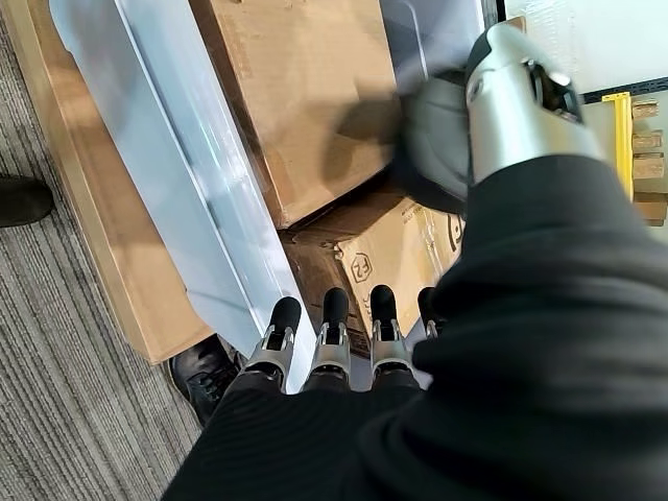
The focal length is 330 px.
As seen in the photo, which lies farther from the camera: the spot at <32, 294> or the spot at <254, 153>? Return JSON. {"value": "spot at <32, 294>"}
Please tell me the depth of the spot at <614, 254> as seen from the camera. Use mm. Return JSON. {"value_mm": 54}
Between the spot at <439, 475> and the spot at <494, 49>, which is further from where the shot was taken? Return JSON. {"value": "spot at <494, 49>"}
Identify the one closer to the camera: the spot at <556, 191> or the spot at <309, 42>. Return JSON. {"value": "spot at <556, 191>"}
